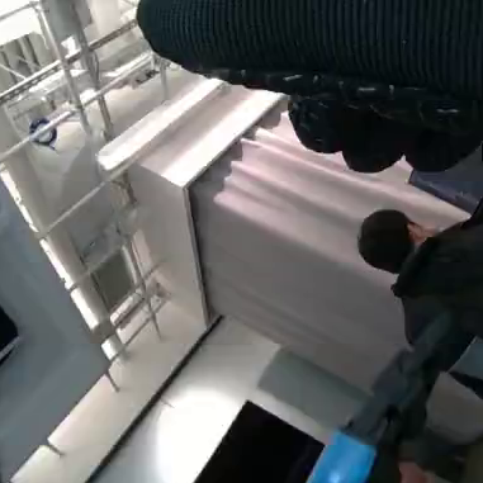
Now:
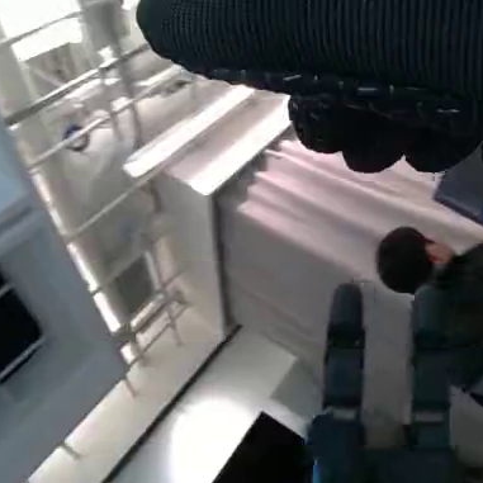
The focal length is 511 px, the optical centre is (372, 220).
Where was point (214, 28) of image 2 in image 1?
on the gripper
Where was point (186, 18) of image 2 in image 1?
on the gripper
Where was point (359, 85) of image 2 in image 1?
on the gripper
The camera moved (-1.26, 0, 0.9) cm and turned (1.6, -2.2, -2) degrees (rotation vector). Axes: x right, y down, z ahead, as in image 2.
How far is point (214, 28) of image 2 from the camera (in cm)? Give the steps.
Match in image 1: it moves with the camera, so can't triangulate
Depth ~ 7.5 cm
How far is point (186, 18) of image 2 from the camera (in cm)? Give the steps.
Match in image 1: it moves with the camera, so can't triangulate
Depth ~ 7.7 cm
